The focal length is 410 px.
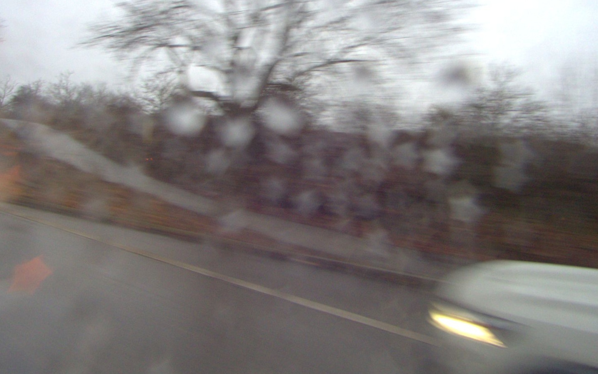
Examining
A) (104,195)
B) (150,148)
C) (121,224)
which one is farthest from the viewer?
(150,148)

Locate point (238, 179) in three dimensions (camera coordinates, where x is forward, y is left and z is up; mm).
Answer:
(13487, 1994, 238)

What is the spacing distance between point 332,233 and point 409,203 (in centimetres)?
247

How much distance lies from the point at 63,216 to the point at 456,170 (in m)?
10.5

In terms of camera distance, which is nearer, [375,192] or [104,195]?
[104,195]

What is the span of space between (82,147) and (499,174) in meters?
17.1

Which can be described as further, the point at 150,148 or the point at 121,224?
the point at 150,148

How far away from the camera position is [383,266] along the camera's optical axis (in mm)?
7973

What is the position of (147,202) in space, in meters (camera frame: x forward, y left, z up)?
(10.11, 3.78, -0.37)

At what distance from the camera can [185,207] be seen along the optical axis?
10583mm

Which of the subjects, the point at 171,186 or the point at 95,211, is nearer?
the point at 95,211

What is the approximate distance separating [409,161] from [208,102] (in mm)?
8941

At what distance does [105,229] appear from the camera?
8241mm

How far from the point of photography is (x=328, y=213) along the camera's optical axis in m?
12.0

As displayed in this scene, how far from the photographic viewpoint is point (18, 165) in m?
12.5

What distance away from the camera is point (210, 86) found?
56.3ft

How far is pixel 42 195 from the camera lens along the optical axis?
1051 centimetres

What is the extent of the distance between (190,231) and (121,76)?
9997 millimetres

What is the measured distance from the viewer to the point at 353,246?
31.4ft

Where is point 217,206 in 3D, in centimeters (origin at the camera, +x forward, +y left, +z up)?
(1198, 240, -56)

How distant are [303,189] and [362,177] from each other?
1.84m

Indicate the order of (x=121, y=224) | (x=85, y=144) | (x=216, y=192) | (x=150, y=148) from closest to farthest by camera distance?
1. (x=121, y=224)
2. (x=216, y=192)
3. (x=150, y=148)
4. (x=85, y=144)

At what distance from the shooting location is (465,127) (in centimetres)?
1263
